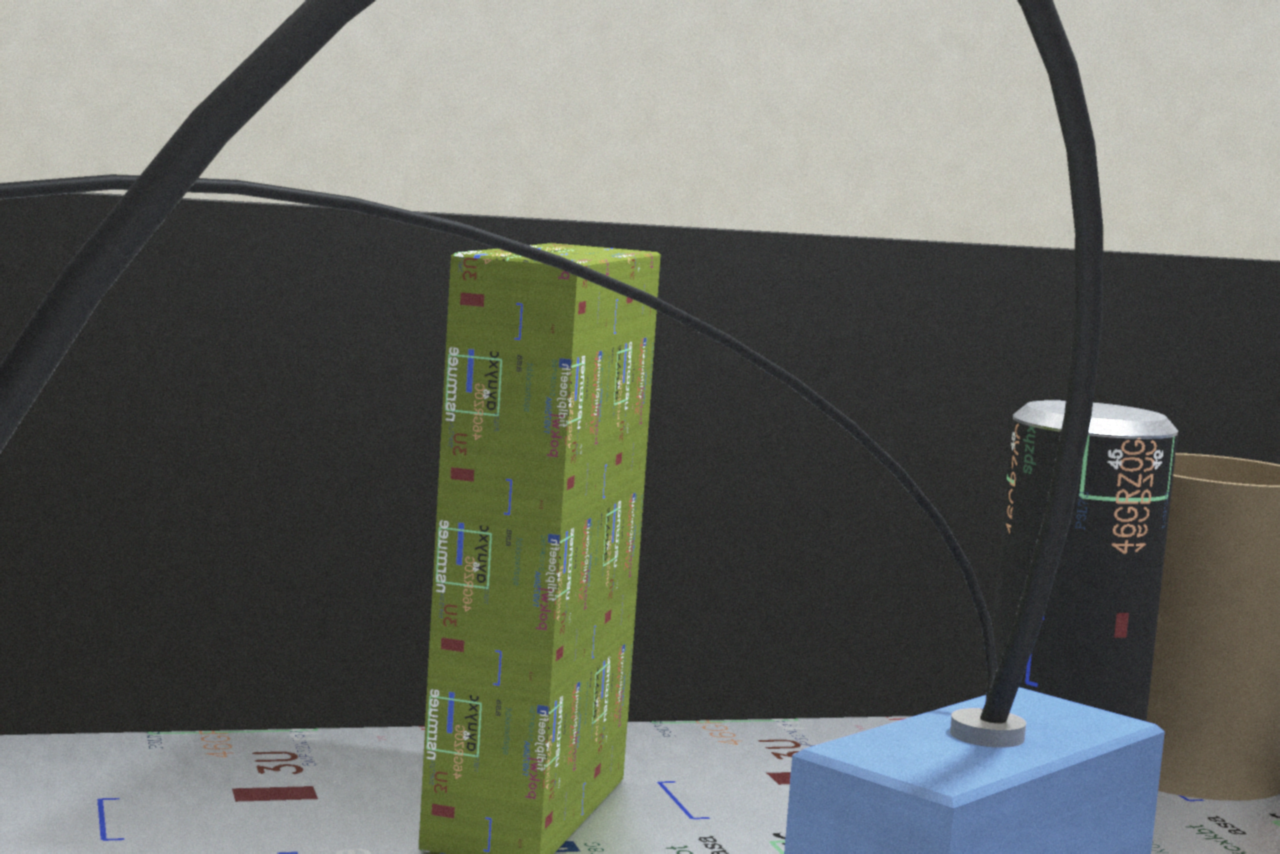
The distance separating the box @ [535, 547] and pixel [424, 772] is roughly 77 millimetres.
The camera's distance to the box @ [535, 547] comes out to 560 millimetres.
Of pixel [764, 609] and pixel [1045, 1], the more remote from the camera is pixel [764, 609].
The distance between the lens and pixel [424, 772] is 578 millimetres.
